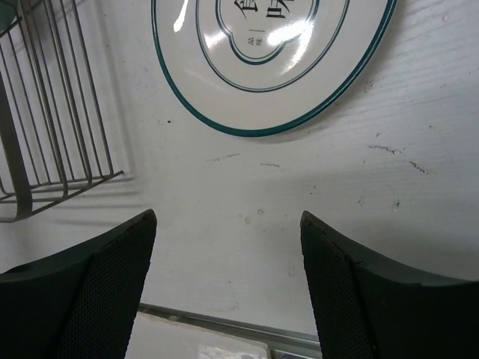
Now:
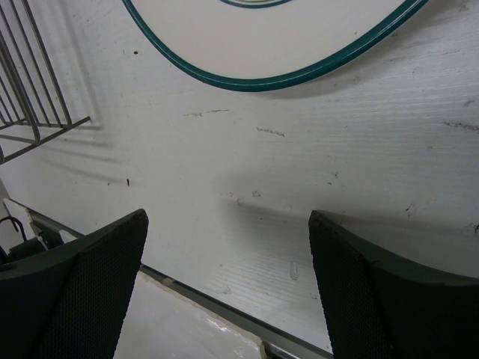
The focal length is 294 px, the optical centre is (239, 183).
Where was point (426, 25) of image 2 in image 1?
[351, 99]
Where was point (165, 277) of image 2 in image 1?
[173, 314]
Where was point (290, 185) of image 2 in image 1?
[284, 200]
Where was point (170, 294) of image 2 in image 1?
[178, 325]
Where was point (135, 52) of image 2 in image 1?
[169, 121]
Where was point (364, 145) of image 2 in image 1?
[329, 165]
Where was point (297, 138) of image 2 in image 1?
[287, 167]
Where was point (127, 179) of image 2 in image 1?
hidden
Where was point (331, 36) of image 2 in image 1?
[304, 104]
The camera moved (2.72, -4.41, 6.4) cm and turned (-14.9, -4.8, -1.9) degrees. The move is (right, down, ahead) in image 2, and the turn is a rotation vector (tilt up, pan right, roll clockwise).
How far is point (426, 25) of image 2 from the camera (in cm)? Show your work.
In image 1: (351, 99)
Lens distortion: small
Corrected for the turn = (351, 99) rotated by (14.9, 4.8, 1.9) degrees = (401, 7)
Disparity in x = 401 − 426 = -25 px
Pixels from centre = 401 − 239 = 162 px
Depth = (focal length × move right − pixels from centre × move ahead) / disparity = (294 × 2.72 − 162 × 6.4) / (-25) = (799.68 − 1036.8) / (-25) = -237.12 / (-25) = 9.5 cm
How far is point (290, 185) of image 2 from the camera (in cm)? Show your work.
In image 1: (284, 200)
Lens distortion: small
Corrected for the turn = (284, 200) rotated by (14.9, 4.8, 1.9) degrees = (312, 124)
Disparity in y = 124 − 185 = -61 px
Pixels from centre = 124 − 183 = -59 px
Depth = (focal length × move down − pixels from centre × move ahead) / disparity = (294 × (-4.41) − (-59) × 6.4) / (-61) = (-1296.54 − (-377.6)) / (-61) = -918.94 / (-61) = 15.1 cm
